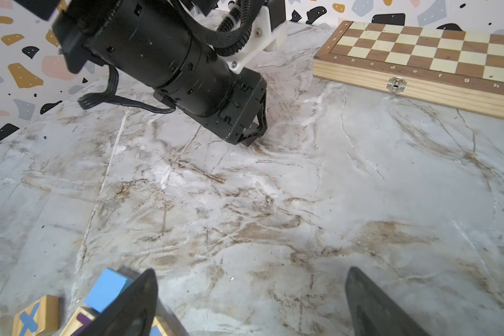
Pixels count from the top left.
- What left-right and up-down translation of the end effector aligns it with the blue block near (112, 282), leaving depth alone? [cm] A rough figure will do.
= left 13, down 10
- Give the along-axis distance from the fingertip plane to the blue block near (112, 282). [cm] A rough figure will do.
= 7
